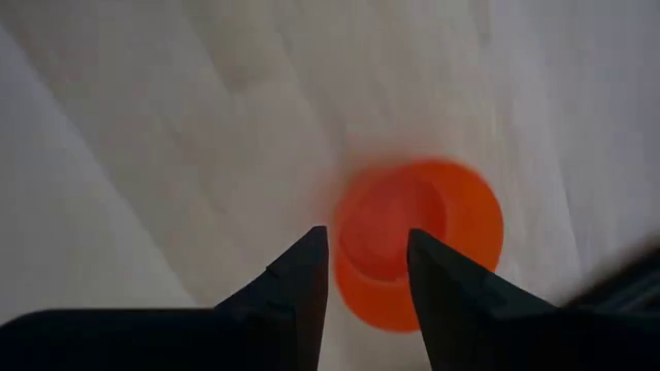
How deep is the red-orange bowl @ (392, 222) relative to the fingertips, in the gripper's pointing direction? (in inches) Return JSON.
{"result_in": 5.3}
Does reaching the red-orange bowl @ (392, 222) mean moving the hand left or right? Return JSON.
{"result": "right"}
